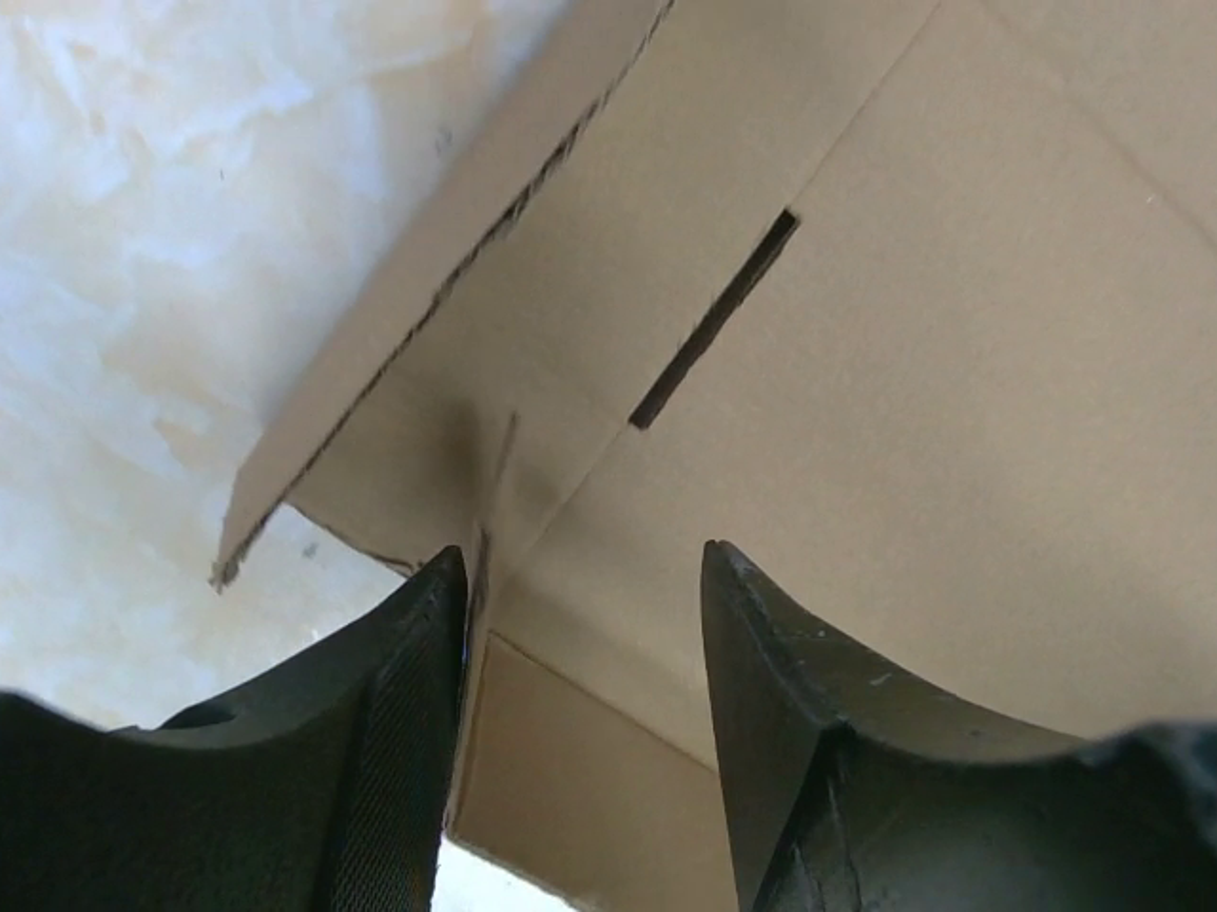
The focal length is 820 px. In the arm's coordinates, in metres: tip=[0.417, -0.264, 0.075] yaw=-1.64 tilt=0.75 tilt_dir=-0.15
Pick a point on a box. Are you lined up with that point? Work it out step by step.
Box: pixel (898, 285)
Spot straight below the gripper: (572, 506)
Gap right in the picture ≈ 0.079 m
Gap up in the picture ≈ 0.055 m
Picture right, in the arm's axes = (cos(yaw), sin(yaw)) = (cos(-1.64), sin(-1.64)) = (-0.069, -0.998)
Picture up, in the arm's axes = (-sin(yaw), cos(yaw)) = (0.998, -0.069)
Move = gap right × picture right + gap up × picture up = 0.079 × (-0.069, -0.998) + 0.055 × (0.998, -0.069) = (0.049, -0.083) m
Target = tip + move = (0.417, -0.264) + (0.049, -0.083) = (0.466, -0.347) m
Length of the move = √(0.049² + (-0.083)²) = 0.096 m
Lined up (within 0.02 m)? 0.096 ≥ 0.02, so no
